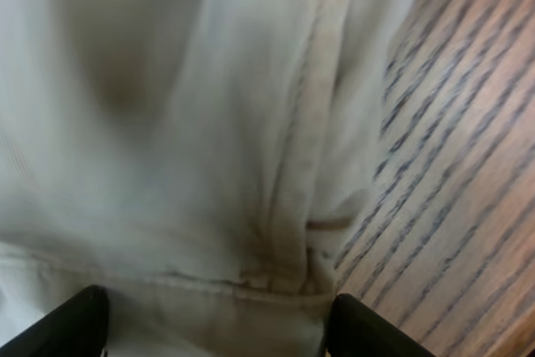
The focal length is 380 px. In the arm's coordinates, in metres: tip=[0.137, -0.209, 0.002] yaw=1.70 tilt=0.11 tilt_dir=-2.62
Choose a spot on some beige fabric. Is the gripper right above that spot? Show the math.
Beige fabric: at (116, 116)
Spot straight below the gripper: (217, 308)
Error right in the picture ≈ -0.023 m
Error up in the picture ≈ 0.048 m
Picture right, in the arm's axes = (cos(yaw), sin(yaw)) = (cos(1.70), sin(1.70)) = (-0.129, 0.992)
Picture up, in the arm's axes = (-sin(yaw), cos(yaw)) = (-0.992, -0.129)
Move = error right · picture right + error up · picture up = -0.023 · (-0.129, 0.992) + 0.048 · (-0.992, -0.129) = (-0.045, -0.029) m
New position = tip + move = (0.137, -0.209) + (-0.045, -0.029) = (0.092, -0.238) m
Length of the move = √((-0.045)² + (-0.029)²) = 0.054 m
Lined up (within 0.02 m)? 0.054 ≥ 0.02, so no
